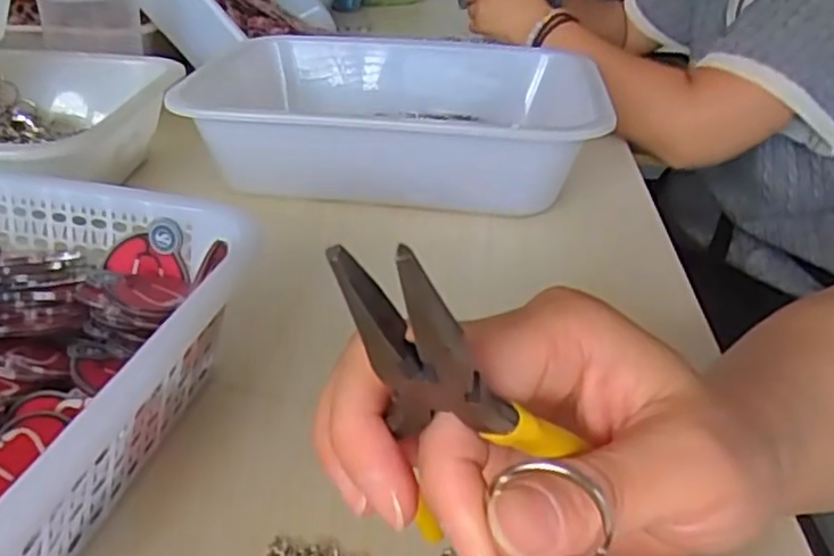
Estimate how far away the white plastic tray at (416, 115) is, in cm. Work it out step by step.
Endpoints: (167, 92), (611, 132)
True span ~ 38.2 cm
Apparent span = sqrt((611 - 167)**2 + (132 - 92)**2) = 446 px
Focal length ~ 720 px
Distance = focal length * true span / apparent span = 720 * 38.2 / 446 = 61.7 cm
